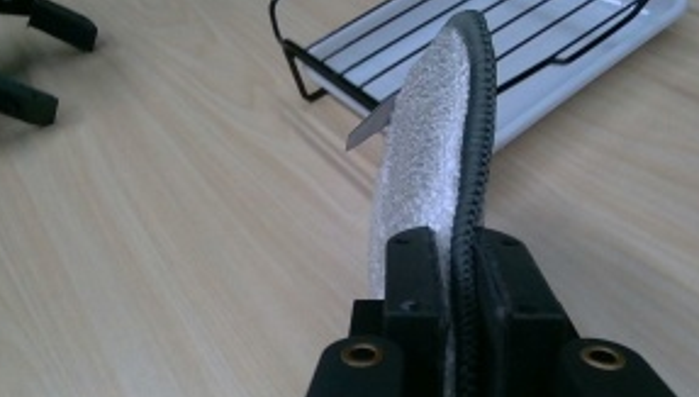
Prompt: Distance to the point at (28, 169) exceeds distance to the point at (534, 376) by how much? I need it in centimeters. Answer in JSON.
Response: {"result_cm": 26.9}

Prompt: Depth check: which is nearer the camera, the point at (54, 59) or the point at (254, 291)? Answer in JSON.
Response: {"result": "point at (254, 291)"}

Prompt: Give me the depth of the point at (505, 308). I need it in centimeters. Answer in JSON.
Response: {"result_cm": 7.3}

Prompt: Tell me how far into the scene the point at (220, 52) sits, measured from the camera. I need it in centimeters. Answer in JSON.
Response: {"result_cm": 37.9}

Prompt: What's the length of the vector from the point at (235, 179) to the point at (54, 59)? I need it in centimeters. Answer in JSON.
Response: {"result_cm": 22.5}

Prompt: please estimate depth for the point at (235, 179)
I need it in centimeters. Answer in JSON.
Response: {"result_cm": 29.3}

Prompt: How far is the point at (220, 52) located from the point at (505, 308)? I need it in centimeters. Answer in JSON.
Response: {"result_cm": 34.5}

